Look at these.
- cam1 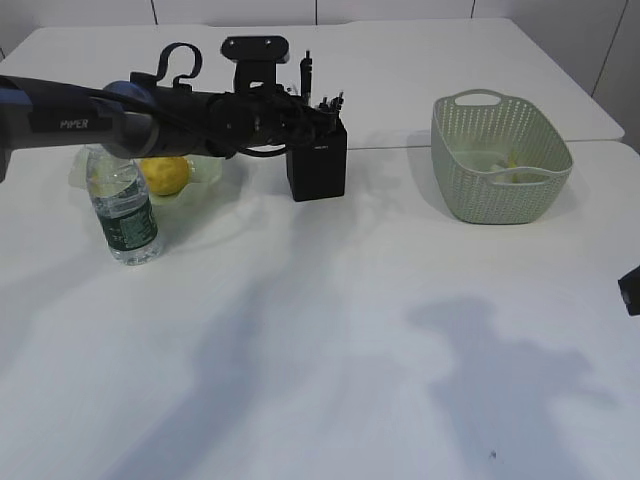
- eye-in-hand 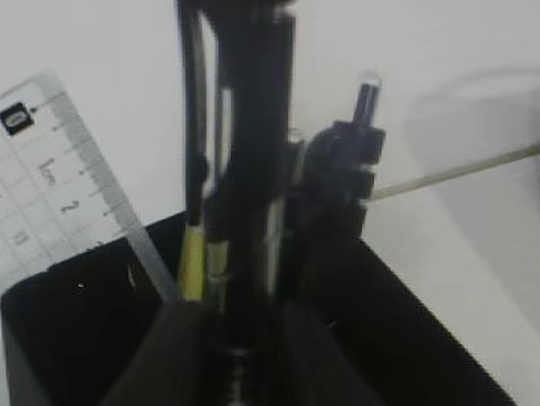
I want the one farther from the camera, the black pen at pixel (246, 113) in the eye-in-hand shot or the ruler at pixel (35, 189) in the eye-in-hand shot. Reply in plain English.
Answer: Of the black pen at pixel (246, 113) in the eye-in-hand shot and the ruler at pixel (35, 189) in the eye-in-hand shot, the one farther from the camera is the ruler.
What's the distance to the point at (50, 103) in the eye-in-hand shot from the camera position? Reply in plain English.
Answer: The point at (50, 103) in the eye-in-hand shot appears at a camera distance of 13.1 centimetres.
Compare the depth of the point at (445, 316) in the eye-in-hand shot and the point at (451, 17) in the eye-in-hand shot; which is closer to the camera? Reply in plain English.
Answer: The nearer to the camera, of the point at (445, 316) in the eye-in-hand shot and the point at (451, 17) in the eye-in-hand shot, is the point at (445, 316) in the eye-in-hand shot.
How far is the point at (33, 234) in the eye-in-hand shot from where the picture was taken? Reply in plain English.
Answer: By my estimate, the point at (33, 234) in the eye-in-hand shot is 13.7 centimetres from the camera.
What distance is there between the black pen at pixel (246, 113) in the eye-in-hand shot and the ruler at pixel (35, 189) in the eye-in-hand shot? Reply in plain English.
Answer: In the real scene, the black pen at pixel (246, 113) in the eye-in-hand shot and the ruler at pixel (35, 189) in the eye-in-hand shot are separated by 5.7 centimetres, point to point.
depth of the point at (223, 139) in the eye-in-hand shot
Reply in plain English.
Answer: The camera sees the point at (223, 139) in the eye-in-hand shot at a depth of 9.5 centimetres.
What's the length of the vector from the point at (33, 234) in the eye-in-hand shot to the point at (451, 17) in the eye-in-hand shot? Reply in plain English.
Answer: Taking depth into account, the point at (33, 234) in the eye-in-hand shot and the point at (451, 17) in the eye-in-hand shot are 34.6 centimetres apart.
